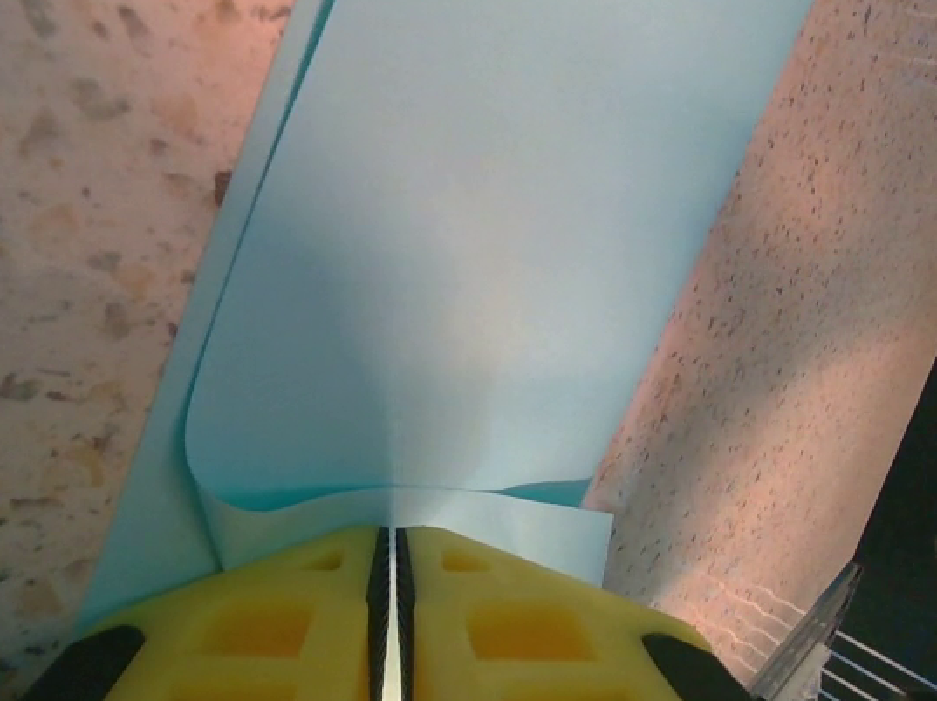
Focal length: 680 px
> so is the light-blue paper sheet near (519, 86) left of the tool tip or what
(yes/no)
No
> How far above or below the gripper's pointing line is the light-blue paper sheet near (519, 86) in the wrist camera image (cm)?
Up by 5.9 centimetres
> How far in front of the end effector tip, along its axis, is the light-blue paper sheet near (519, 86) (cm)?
Roughly 1.9 centimetres
